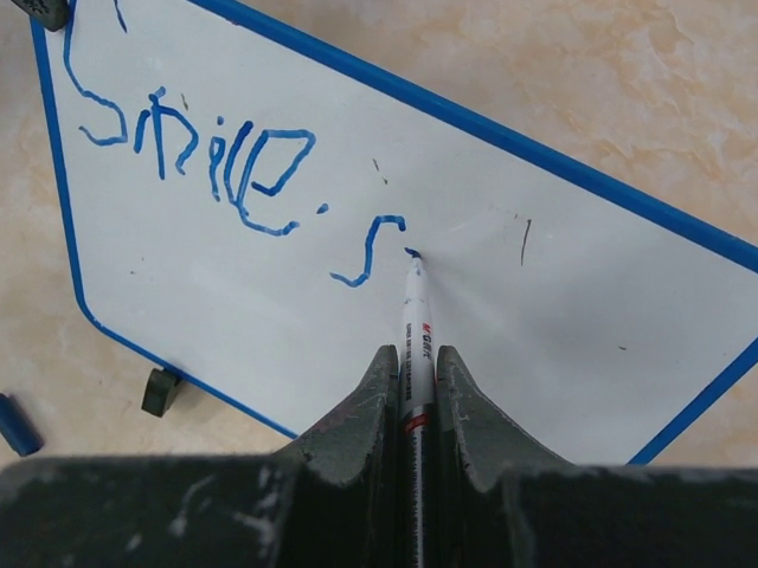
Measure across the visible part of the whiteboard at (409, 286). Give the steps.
Actual size ≈ 30.5 cm
Edges: (46, 117), (693, 419)
Apparent size = sqrt((693 - 46)^2 + (419 - 117)^2) = 714 px
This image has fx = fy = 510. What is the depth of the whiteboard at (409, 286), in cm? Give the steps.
Depth = focal length * actual size / apparent size = 510 * 30.5 / 714 = 21.8 cm
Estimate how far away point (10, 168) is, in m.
0.344
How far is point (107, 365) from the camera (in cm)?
32.2
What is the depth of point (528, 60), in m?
0.373
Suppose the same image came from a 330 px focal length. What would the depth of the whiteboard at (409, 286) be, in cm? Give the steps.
Depth = focal length * actual size / apparent size = 330 * 30.5 / 714 = 14.1 cm
